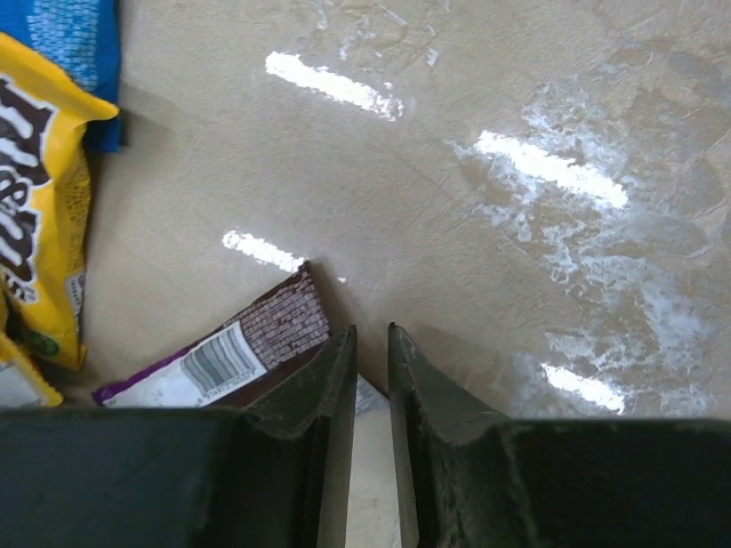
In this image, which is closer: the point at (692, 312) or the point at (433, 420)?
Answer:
point at (433, 420)
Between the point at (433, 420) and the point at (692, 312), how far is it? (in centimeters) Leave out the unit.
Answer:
12.3
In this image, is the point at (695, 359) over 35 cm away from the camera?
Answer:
no
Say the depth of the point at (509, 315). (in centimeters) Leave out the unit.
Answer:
15.9
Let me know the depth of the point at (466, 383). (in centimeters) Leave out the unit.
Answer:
16.7
